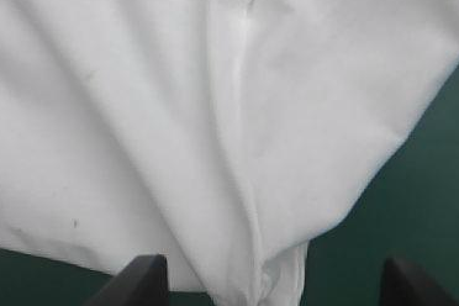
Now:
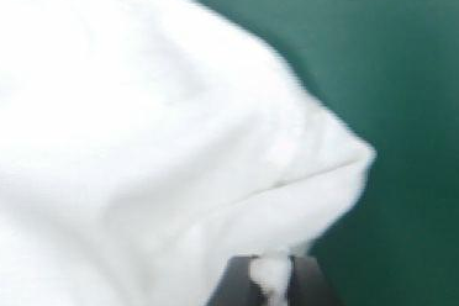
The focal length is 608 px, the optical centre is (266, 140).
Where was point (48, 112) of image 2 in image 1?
out of view
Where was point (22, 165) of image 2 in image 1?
out of view
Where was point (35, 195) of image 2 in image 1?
out of view
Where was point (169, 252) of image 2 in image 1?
out of view
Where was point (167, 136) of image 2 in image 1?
out of view
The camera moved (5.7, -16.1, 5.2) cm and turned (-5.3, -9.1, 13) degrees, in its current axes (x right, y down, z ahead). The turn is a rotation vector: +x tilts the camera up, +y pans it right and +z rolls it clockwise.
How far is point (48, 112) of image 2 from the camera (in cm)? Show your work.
Same point in image 1: out of view, so can't triangulate
Estimated depth ≈ 17.9 cm
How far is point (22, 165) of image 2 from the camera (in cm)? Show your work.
Same point in image 1: out of view, so can't triangulate
Estimated depth ≈ 18.1 cm
